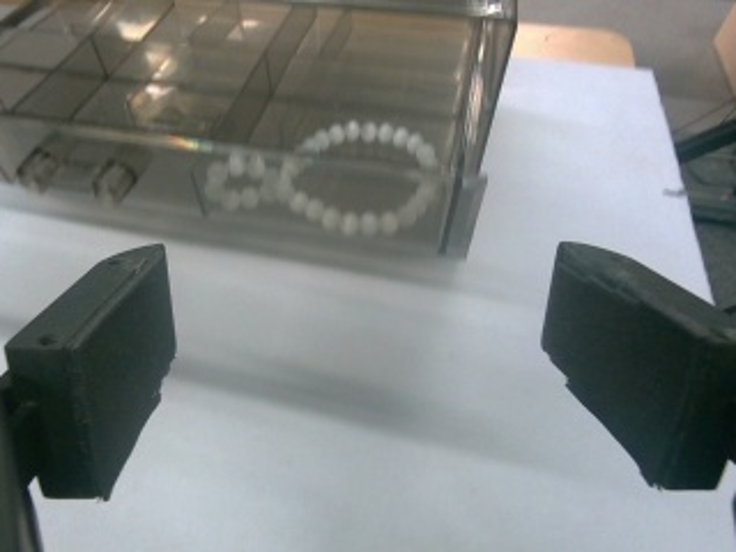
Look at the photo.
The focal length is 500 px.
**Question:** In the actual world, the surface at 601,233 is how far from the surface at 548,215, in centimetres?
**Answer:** Best guess: 2.5 cm.

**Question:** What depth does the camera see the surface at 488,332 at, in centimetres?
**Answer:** That's 21.0 cm.

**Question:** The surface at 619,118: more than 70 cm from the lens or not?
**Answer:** no

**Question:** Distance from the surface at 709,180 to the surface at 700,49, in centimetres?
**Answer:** Somewhere around 76.8 cm.

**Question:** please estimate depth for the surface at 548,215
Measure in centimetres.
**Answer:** About 25.7 cm from the camera.

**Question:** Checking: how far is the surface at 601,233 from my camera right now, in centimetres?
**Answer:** The surface at 601,233 sits about 25.1 cm away.

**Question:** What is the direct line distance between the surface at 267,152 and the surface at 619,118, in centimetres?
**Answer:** I'd say 26.6 cm.

